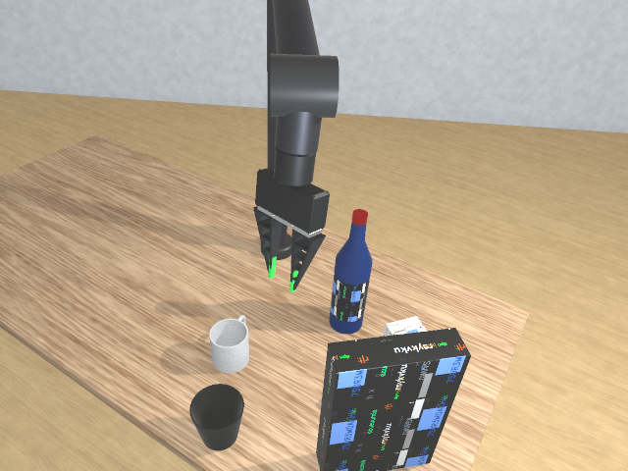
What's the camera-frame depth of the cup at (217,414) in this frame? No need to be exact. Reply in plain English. Maybe 899 mm.
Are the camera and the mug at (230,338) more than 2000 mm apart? Nope
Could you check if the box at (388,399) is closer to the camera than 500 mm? Nope
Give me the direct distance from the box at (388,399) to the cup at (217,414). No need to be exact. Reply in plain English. About 354 mm.
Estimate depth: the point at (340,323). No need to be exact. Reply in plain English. About 1073 mm.
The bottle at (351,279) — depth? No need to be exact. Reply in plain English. Its depth is about 988 mm.
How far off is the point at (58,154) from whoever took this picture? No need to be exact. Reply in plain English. Somewhere near 1649 mm.
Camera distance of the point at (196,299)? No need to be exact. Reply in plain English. 1148 mm or so.
